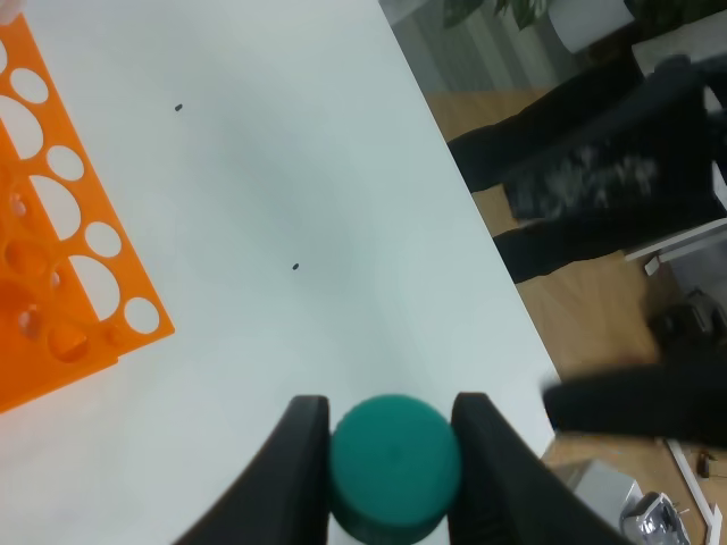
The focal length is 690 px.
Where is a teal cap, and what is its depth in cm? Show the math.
Pixel: (394, 460)
Edges: (331, 469), (460, 469)
Apparent span = 460 - 331 = 129 px
Real span: about 2.0 cm
Distance = focal length * real span / apparent span = 690 * 2.0 / 129 = 10.7 cm
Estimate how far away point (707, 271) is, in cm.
366.9
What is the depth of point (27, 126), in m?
0.335
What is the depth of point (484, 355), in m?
0.609
